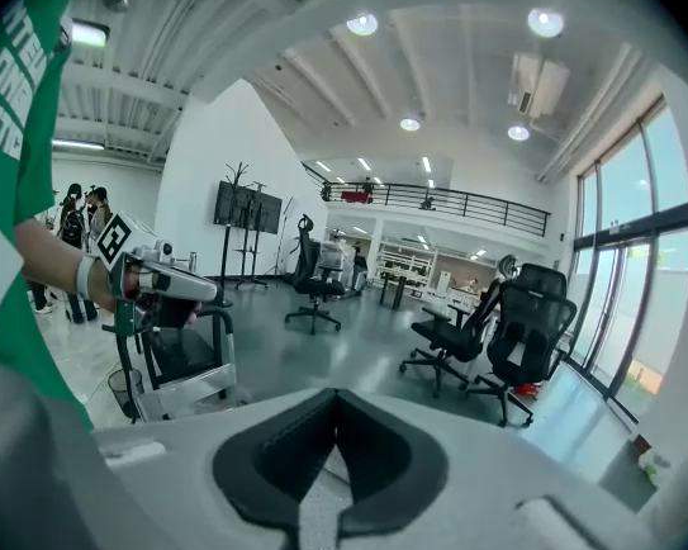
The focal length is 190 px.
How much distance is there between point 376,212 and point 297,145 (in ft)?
13.332

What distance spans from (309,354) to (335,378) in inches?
14.08

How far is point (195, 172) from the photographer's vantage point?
6.978ft

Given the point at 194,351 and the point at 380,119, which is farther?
the point at 380,119

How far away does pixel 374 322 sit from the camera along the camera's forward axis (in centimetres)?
273.3

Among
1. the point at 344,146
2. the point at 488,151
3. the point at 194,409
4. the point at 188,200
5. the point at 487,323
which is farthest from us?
the point at 344,146

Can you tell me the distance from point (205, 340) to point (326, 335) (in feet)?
3.891

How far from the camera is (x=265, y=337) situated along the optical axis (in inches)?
65.35

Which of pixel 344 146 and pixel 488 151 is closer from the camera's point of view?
pixel 488 151

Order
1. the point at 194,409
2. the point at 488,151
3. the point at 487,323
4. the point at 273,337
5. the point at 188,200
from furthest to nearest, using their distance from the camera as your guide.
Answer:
the point at 488,151
the point at 188,200
the point at 273,337
the point at 487,323
the point at 194,409

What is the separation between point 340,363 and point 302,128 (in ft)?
25.389

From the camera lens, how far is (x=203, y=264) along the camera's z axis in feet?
8.562

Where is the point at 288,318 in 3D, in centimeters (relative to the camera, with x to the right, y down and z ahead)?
(-64.8, 50.3, 213.3)

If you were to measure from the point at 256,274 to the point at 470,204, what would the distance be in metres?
6.148

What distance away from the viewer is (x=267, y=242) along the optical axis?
11.746 feet

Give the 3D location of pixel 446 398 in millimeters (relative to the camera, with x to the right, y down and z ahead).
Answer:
(834, 968, 1251)

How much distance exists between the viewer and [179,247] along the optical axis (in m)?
2.189

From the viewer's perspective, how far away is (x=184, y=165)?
75.93 inches

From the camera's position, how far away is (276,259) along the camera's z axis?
3887mm

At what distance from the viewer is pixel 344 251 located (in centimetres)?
346.5

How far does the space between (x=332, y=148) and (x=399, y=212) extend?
339.5cm

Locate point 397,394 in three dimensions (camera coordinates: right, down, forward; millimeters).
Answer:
(404, 881, 1241)
